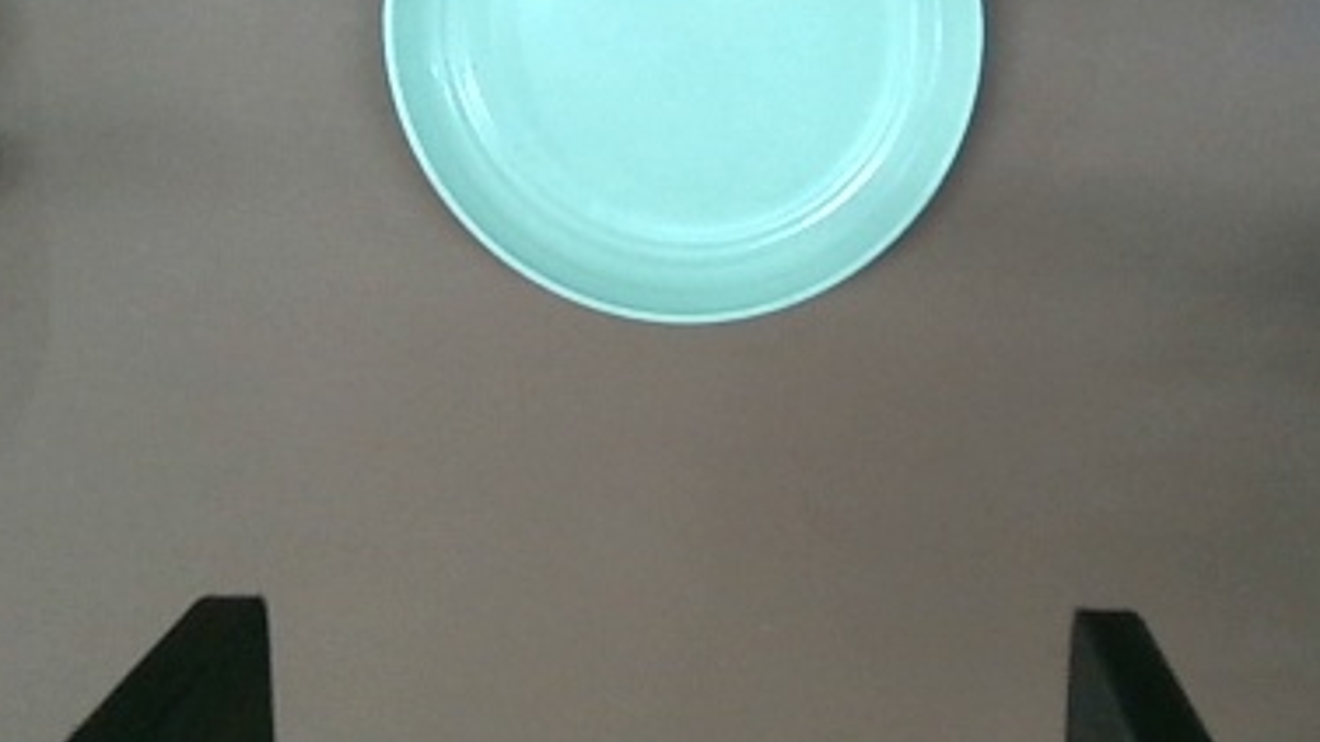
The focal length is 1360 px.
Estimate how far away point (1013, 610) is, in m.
0.53
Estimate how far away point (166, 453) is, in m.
0.52
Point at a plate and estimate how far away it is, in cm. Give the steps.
Pixel: (684, 29)
Opposite edges: (383, 28), (985, 28)
Size in the image = 985 - 383 = 602 px
Actual size: about 20.1 cm
Depth = focal length * actual size / size in the image = 1360 * 20.1 / 602 = 45.4 cm
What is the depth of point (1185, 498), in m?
0.52
